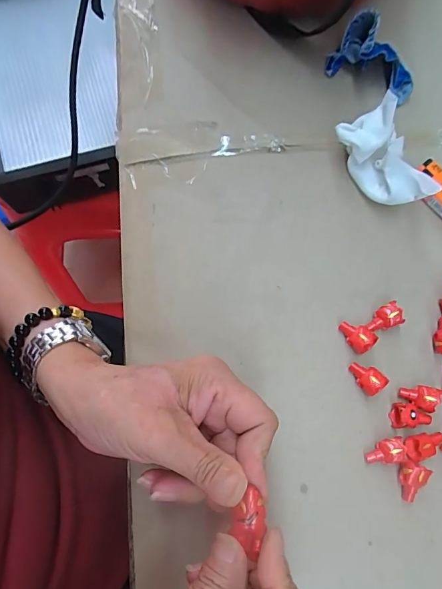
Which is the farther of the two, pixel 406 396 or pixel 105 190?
pixel 105 190

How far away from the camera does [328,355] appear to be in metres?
0.260

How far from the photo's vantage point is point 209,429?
0.200 meters

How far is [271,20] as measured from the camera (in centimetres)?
36.7

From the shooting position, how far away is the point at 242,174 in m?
0.315

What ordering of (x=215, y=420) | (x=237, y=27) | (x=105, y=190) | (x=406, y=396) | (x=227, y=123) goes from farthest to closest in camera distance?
(x=105, y=190)
(x=237, y=27)
(x=227, y=123)
(x=406, y=396)
(x=215, y=420)

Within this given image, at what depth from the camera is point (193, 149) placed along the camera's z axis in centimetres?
32.4

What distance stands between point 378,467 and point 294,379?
3.14 inches

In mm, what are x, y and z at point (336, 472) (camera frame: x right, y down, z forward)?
(76, 119, 228)

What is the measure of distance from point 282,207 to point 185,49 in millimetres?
167

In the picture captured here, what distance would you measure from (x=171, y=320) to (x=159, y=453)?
0.122 m

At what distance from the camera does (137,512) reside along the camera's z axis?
0.231 metres

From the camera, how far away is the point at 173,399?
0.603 feet

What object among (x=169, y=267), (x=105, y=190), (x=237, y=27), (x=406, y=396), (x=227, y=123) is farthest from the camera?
(x=105, y=190)

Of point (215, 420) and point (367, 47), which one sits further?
point (367, 47)

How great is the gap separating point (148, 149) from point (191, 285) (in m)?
0.121

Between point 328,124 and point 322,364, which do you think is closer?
point 322,364

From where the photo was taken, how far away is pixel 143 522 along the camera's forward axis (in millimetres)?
228

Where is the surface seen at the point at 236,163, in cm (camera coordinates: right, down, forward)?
(1.3, -9.7, 31.9)

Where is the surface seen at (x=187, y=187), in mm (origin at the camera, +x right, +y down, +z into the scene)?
(-26, -78, 316)

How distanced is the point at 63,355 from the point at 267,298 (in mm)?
143

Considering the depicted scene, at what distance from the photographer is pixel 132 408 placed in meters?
0.178

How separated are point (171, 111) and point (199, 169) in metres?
0.059
